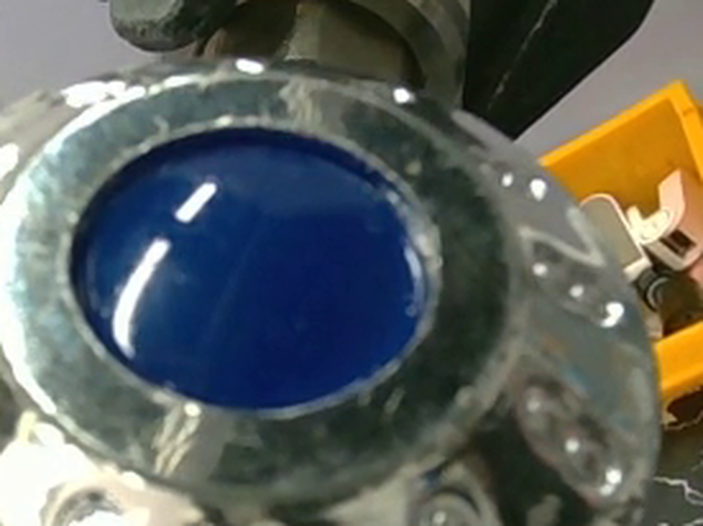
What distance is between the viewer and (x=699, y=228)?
2.087 feet

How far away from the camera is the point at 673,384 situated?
0.57 m

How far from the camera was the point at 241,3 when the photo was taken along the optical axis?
0.12 meters

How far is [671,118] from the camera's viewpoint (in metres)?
0.66

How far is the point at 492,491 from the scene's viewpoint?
42mm

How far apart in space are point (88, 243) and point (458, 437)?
0.02m

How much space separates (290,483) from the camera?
3.9 cm

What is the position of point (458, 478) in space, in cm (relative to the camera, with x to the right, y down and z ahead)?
(0.4, 0.8, 4.2)

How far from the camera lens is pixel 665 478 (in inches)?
22.35

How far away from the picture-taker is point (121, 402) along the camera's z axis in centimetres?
4.0

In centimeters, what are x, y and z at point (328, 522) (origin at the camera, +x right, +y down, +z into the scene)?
(-0.1, 0.9, 3.9)

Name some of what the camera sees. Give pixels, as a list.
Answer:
- knob [244, 422]
